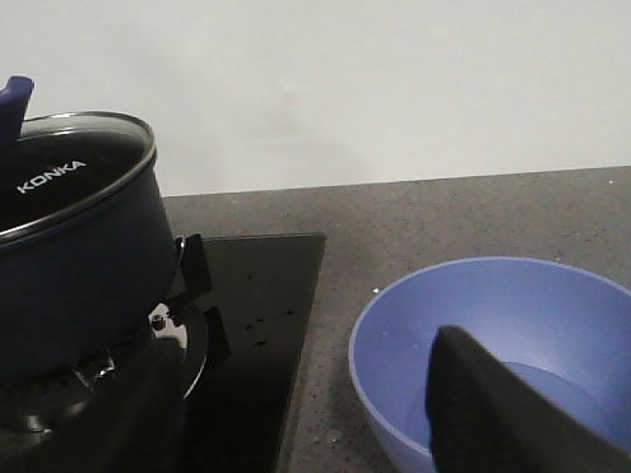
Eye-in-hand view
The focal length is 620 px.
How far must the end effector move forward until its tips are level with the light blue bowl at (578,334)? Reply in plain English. Roughly 19.3 centimeters.
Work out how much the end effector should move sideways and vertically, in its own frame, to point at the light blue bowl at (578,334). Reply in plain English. It's 14.7 centimeters to the right and 11.3 centimeters down.
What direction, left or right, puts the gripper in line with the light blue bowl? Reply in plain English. Right, that's it.
